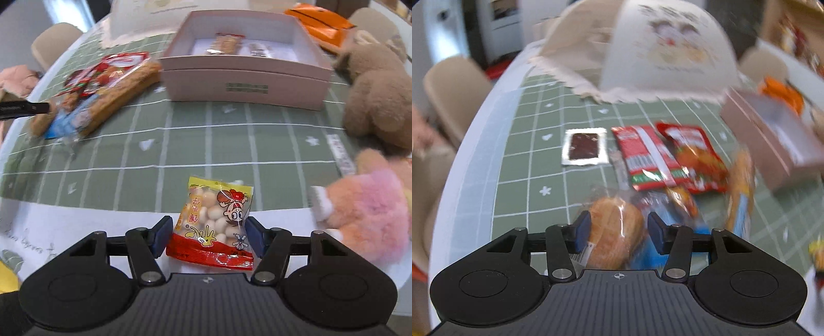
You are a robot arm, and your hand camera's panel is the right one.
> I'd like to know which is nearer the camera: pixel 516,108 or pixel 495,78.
pixel 516,108
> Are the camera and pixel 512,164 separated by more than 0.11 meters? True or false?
true
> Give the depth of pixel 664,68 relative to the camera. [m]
0.360
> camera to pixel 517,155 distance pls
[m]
0.253
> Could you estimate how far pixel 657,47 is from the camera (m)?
0.343
